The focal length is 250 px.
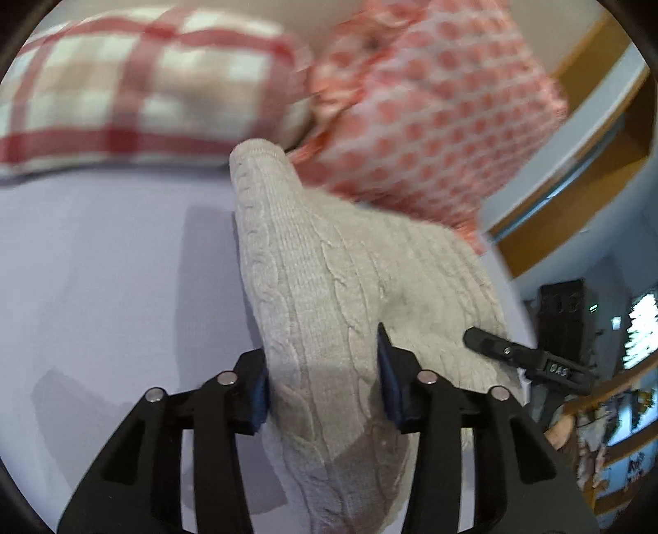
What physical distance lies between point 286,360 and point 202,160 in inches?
8.48

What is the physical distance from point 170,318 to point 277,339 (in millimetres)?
106

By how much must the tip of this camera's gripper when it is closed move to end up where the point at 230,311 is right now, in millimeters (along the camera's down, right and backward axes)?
(-3, -71, -42)

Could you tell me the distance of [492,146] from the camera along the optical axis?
11.97 inches

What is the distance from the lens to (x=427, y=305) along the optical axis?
0.545ft

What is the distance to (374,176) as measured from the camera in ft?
0.990

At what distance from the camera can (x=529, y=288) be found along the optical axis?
175.0 centimetres

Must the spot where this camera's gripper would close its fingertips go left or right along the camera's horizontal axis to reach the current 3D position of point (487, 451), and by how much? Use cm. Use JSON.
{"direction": "right", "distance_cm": 4.8}

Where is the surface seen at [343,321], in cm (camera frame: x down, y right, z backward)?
(2.0, 0.6, -9.5)

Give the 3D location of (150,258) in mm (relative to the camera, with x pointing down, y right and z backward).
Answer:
(-8, -136, -159)

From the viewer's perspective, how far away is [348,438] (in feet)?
0.262

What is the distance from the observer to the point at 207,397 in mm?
65

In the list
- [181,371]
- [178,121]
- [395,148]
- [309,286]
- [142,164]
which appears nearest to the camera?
[309,286]

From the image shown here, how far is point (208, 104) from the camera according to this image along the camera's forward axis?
0.532ft

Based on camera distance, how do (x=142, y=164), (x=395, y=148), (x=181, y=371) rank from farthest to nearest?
(x=395, y=148), (x=142, y=164), (x=181, y=371)

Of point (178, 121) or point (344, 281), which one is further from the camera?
point (178, 121)

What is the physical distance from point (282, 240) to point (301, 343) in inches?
1.86

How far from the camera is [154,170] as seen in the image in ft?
0.631

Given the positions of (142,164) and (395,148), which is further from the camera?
(395,148)

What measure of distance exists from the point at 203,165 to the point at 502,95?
0.395 m

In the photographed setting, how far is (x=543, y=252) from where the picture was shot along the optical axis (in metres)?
1.185

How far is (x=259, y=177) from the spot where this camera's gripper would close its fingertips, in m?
0.098

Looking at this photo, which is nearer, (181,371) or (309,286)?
(309,286)

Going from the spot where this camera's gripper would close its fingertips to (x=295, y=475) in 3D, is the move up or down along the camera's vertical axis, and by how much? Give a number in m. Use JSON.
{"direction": "down", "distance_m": 0.048}

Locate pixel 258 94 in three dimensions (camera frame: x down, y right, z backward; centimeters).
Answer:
(-15.3, -6.1, -17.8)

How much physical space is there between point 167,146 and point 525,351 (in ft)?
1.158

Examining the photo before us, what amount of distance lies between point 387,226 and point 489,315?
0.121 meters
